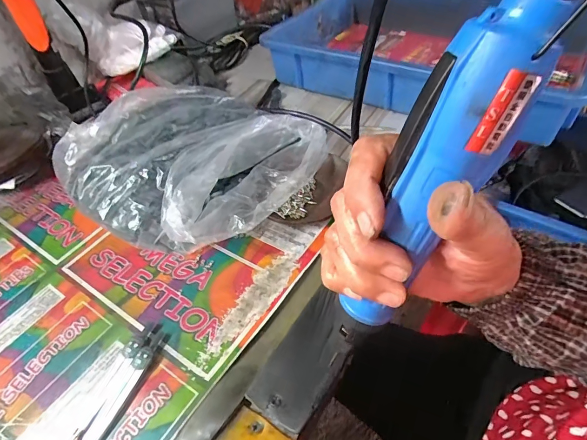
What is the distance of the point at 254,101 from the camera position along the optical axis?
1.991ft

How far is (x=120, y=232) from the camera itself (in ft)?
1.322

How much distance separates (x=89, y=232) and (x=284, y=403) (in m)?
0.298

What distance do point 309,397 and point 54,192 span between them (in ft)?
1.387

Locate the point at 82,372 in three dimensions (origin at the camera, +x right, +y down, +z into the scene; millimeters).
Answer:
(-176, 127, 307)

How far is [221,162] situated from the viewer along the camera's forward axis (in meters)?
0.397

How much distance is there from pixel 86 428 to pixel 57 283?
0.160m

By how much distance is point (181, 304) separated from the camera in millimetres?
343

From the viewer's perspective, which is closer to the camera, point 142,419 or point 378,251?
point 378,251

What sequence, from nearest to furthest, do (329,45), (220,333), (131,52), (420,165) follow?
(420,165) → (220,333) → (131,52) → (329,45)

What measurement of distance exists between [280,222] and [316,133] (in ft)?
0.464

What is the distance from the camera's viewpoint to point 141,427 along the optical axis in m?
0.273

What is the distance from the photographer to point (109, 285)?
367 mm

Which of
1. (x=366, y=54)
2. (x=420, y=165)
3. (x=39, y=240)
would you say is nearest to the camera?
(x=420, y=165)

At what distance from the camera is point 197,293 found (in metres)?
0.349

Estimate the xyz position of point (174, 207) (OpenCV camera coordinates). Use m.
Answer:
(-0.110, -0.011, 0.342)

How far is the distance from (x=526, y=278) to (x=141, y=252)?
0.345 meters

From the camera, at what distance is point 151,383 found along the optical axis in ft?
0.969

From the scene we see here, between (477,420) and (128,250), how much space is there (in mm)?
488

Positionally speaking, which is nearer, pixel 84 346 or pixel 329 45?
pixel 84 346

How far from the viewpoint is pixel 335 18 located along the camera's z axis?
693mm

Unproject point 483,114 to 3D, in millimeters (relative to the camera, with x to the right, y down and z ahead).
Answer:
(67, -37, 130)

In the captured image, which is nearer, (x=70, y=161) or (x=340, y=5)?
(x=70, y=161)
